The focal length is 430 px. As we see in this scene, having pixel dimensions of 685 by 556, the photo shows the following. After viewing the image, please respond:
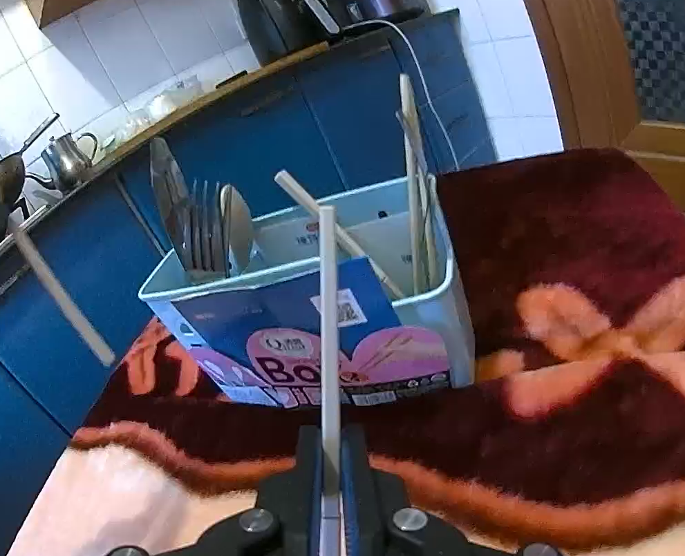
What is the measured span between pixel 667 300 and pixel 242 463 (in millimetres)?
300

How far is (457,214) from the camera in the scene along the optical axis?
1.333ft

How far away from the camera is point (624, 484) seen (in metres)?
0.144

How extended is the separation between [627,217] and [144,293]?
37.7 centimetres

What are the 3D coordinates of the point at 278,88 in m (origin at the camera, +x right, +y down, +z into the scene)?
(-0.139, -0.431, 0.885)

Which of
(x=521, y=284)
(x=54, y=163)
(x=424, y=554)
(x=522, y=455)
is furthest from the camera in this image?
(x=54, y=163)

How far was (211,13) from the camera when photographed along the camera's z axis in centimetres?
121.6

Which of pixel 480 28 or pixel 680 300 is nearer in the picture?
pixel 680 300

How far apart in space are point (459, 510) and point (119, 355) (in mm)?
739

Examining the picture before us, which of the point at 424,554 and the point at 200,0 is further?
the point at 200,0

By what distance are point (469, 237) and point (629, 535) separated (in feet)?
0.908

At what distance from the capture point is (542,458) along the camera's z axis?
175 millimetres

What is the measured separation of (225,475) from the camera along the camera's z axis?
0.243 metres

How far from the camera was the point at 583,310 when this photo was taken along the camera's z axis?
24.6cm

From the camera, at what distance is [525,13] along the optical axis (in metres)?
1.102

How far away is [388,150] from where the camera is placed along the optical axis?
1.143 metres

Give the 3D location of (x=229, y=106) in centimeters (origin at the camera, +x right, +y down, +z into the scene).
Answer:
(-22.9, -36.4, 81.6)

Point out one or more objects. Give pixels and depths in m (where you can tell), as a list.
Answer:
- light blue utensil box [460, 335]: 0.225 m
- spoon [238, 227]
